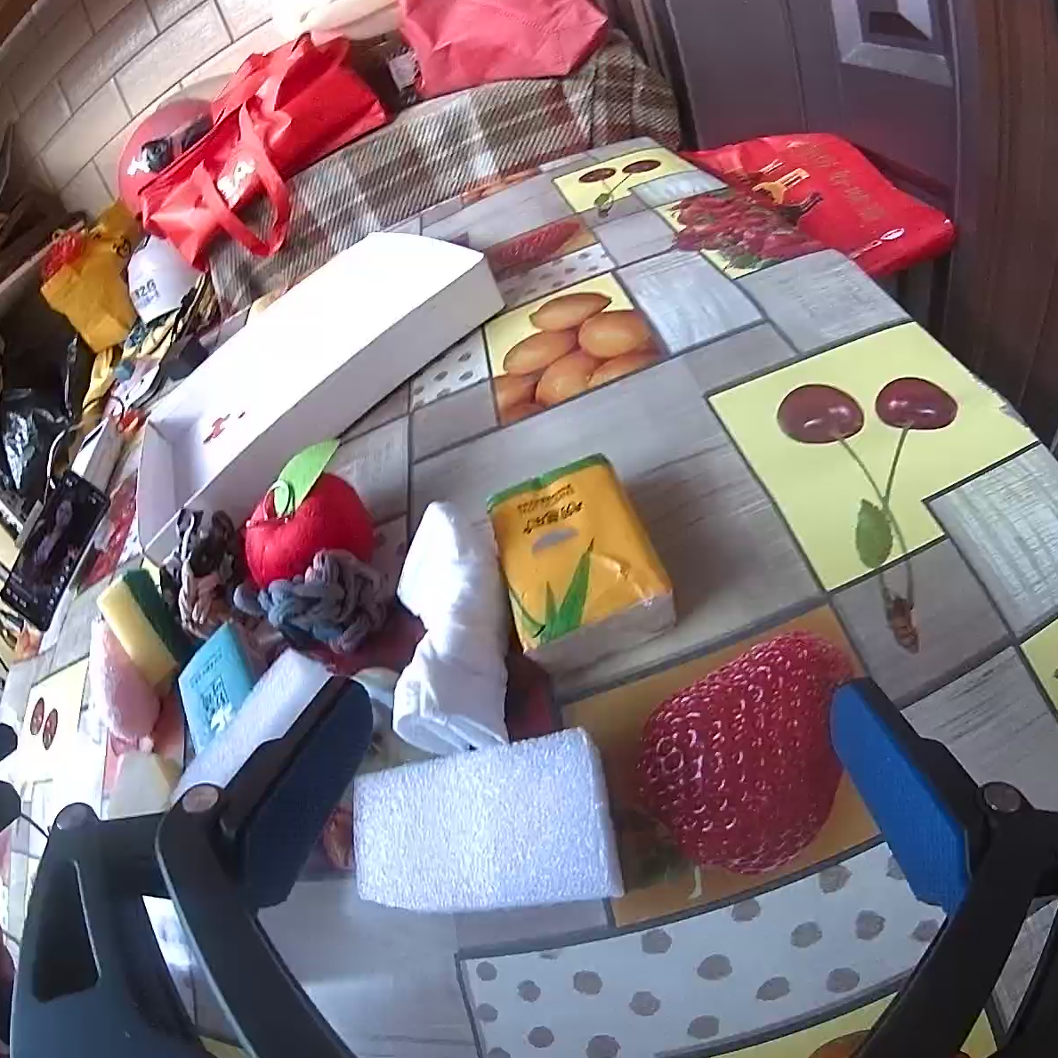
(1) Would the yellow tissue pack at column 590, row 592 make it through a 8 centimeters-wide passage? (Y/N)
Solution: Y
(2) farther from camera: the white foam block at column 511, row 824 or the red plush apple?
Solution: It's the red plush apple.
